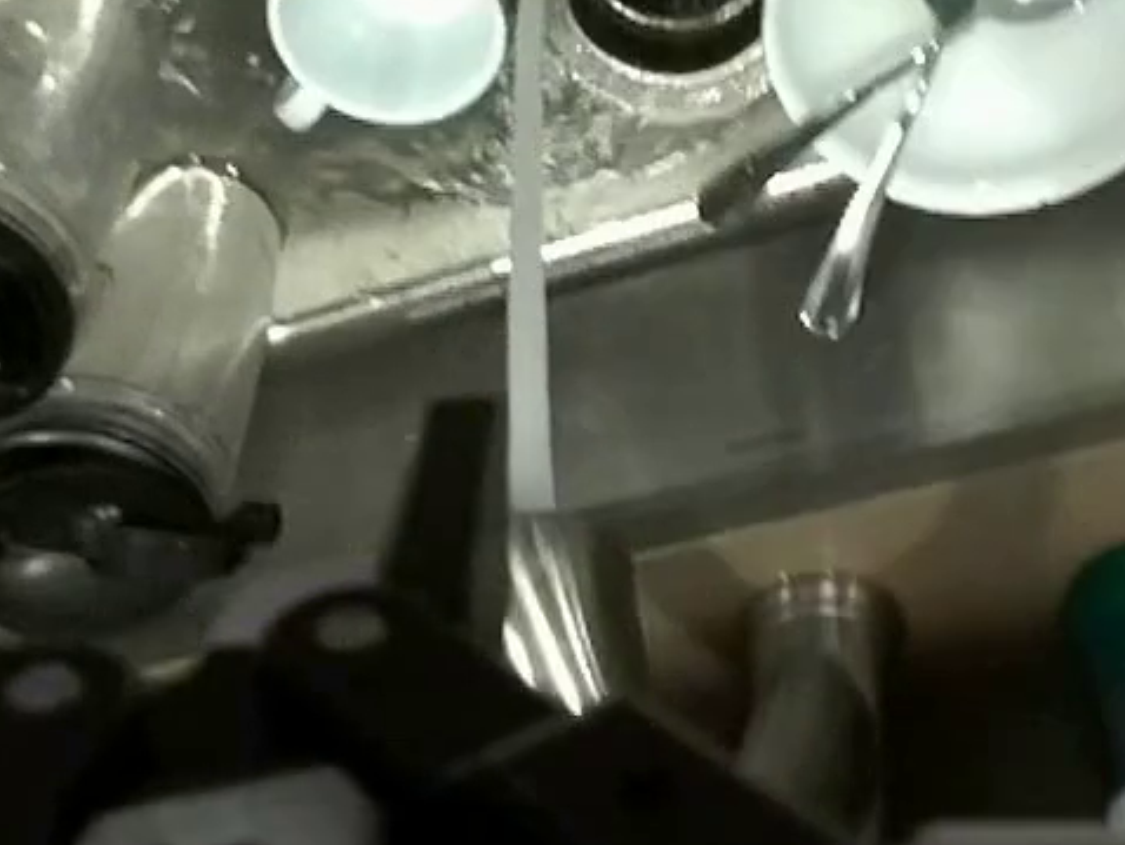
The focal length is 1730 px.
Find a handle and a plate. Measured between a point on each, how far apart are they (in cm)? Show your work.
Handle: pixel (843, 269), depth ≈ 68.6 cm
Plate: pixel (1062, 92), depth ≈ 67.1 cm
Offset in the image plane ≈ 10.8 cm
Depth offset = 68.6 − 67.1 = 1.5 cm
Straight-line distance = √(offset in the image plane² + depth offset²) = √(10.8² + 1.5²) = 10.9 cm
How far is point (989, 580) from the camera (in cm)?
64.7
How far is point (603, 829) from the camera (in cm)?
8.9
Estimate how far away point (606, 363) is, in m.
0.740
